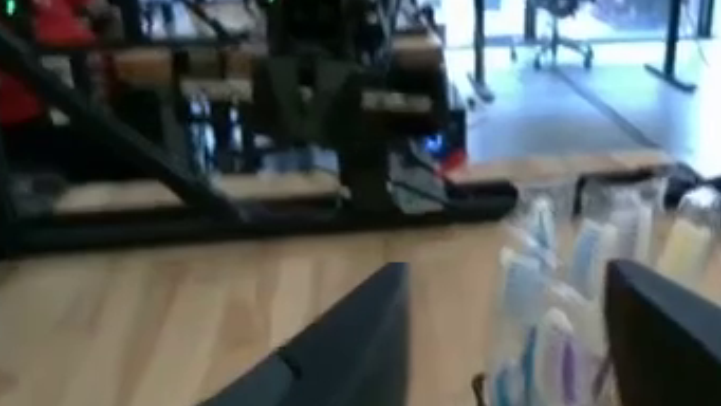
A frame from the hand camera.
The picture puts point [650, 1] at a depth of 405 cm.
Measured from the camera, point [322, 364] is 7 cm away.
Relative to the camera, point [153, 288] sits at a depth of 64 cm.
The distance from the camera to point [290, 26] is 49 cm.
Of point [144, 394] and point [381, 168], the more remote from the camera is point [381, 168].
